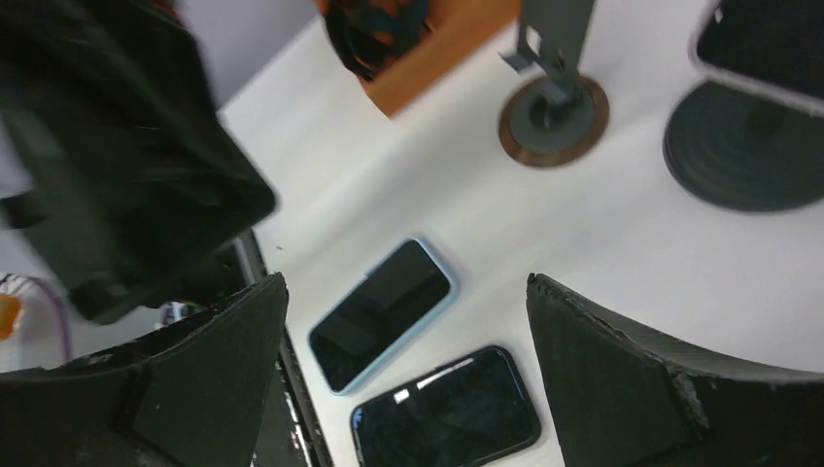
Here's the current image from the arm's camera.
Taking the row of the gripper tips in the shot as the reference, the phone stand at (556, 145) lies above it.
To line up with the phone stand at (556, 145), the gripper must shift right.
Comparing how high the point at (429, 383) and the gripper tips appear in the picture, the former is lower.
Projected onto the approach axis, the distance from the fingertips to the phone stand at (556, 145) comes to 19.7 centimetres.
